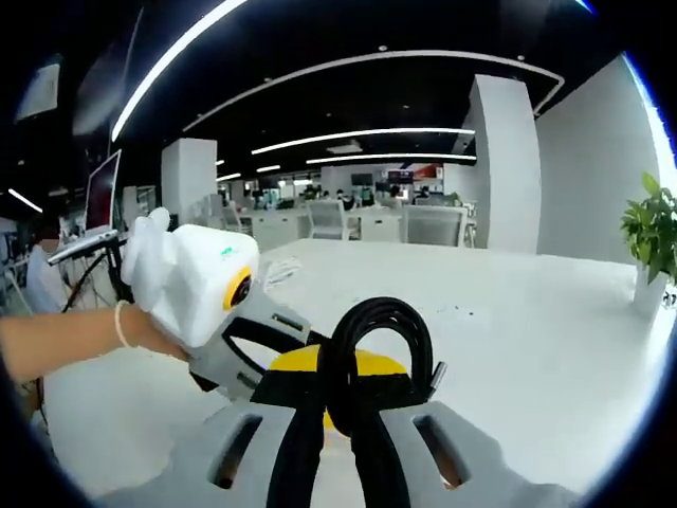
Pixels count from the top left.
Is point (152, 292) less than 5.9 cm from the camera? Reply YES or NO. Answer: NO.
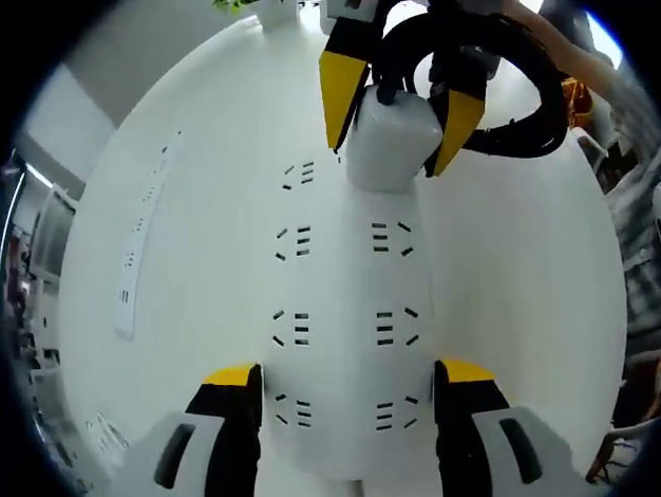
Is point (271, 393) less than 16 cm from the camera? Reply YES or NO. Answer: YES.
